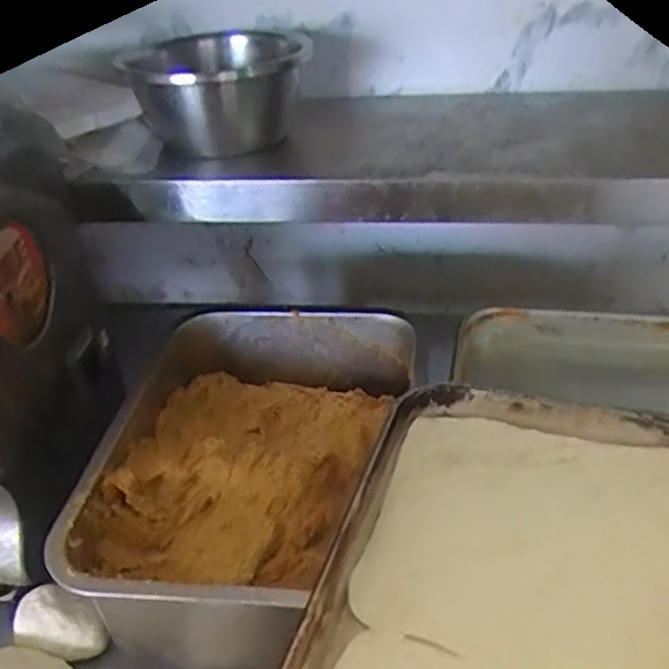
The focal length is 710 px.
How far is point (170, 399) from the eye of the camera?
2.274 feet

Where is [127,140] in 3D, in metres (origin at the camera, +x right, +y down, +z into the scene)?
(-0.217, -0.204, 0.743)

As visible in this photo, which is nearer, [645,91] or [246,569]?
[246,569]

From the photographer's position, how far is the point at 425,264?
3.359 ft

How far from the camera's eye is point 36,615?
0.569 m

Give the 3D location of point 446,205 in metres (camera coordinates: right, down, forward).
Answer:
(0.104, -0.119, 0.656)

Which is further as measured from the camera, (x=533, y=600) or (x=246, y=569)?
(x=246, y=569)

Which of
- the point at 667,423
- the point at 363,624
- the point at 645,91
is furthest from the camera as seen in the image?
the point at 645,91

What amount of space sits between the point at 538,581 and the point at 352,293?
27.27 inches

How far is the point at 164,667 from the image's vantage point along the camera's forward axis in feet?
1.773

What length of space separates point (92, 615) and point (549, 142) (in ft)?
1.981

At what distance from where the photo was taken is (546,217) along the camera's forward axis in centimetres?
63.6

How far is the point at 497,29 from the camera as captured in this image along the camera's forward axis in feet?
2.965

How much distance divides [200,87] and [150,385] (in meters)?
0.300

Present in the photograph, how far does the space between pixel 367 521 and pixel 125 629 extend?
9.04 inches

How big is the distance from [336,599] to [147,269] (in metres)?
0.681

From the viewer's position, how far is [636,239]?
93.5 centimetres

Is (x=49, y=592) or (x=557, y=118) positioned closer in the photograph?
(x=49, y=592)

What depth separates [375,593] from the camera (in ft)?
1.339

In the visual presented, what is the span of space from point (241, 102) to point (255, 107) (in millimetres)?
16

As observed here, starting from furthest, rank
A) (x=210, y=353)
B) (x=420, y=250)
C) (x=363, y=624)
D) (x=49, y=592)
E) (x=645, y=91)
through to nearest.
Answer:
(x=420, y=250), (x=645, y=91), (x=210, y=353), (x=49, y=592), (x=363, y=624)

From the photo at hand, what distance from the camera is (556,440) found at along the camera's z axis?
502mm

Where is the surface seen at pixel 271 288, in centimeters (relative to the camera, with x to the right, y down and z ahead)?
(-9.3, -6.7, 104.9)
